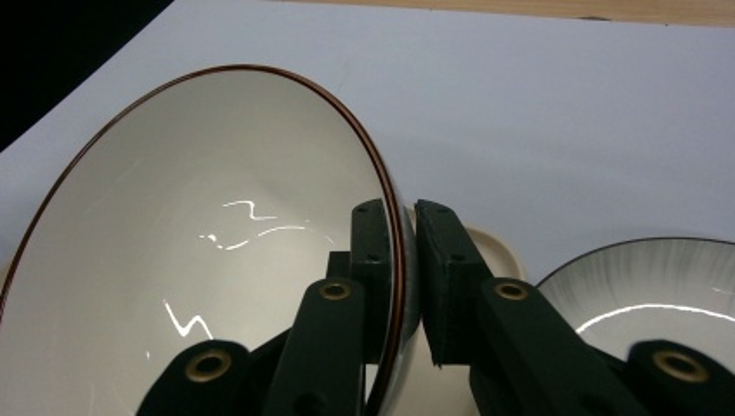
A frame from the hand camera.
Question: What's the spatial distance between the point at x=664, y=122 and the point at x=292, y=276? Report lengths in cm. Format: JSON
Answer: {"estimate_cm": 26.1}

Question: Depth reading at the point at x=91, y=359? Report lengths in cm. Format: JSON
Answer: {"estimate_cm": 12.9}

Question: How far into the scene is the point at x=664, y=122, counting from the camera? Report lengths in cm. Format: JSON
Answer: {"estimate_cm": 24.5}

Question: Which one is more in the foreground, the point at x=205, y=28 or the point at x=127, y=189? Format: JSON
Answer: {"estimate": "point at x=127, y=189"}

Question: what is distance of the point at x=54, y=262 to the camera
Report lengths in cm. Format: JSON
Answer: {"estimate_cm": 13.1}

